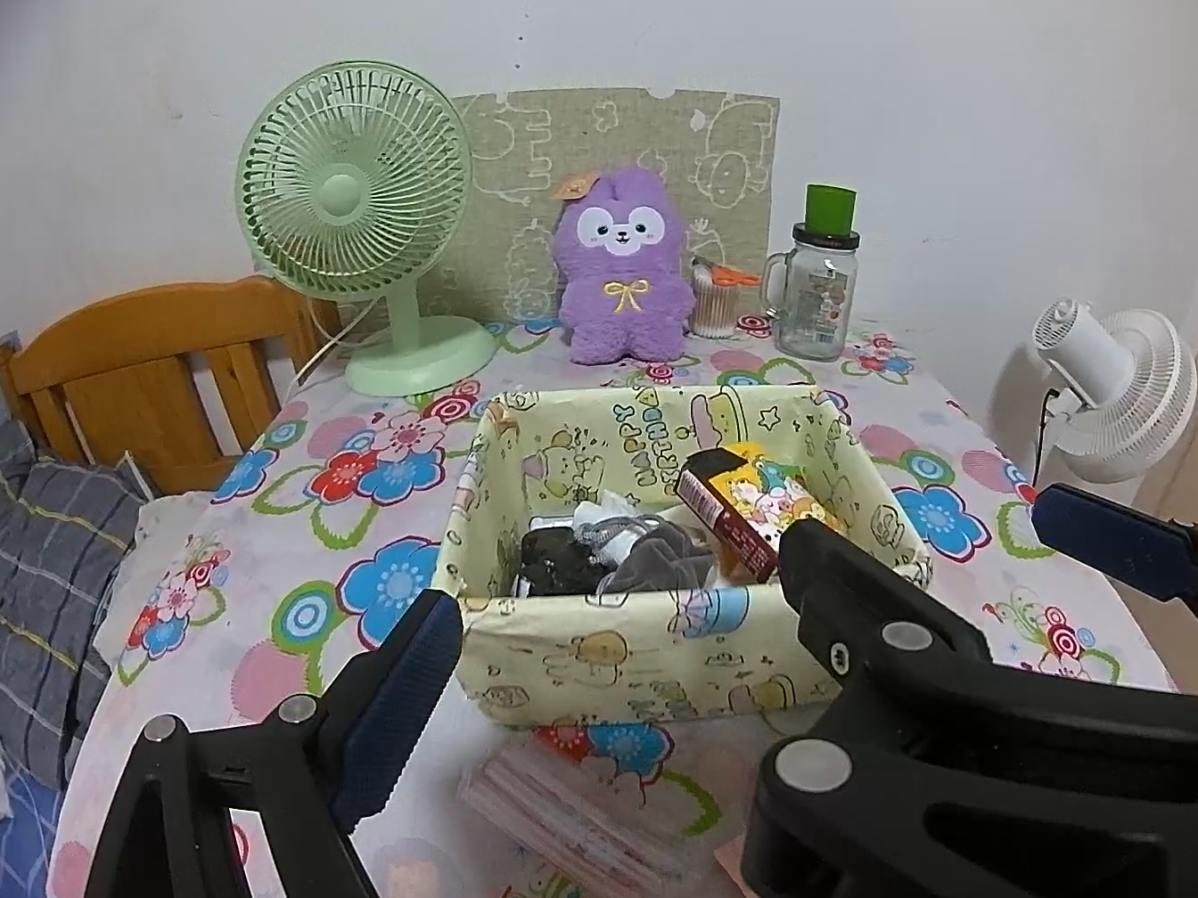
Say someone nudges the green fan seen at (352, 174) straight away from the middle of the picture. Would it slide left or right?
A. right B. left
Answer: B. left
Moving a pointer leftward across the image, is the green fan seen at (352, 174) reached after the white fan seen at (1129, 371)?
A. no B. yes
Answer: B. yes
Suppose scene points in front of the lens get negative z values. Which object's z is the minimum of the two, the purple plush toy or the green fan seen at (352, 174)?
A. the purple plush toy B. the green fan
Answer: A. the purple plush toy
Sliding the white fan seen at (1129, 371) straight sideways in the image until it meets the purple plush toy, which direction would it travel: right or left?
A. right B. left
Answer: B. left
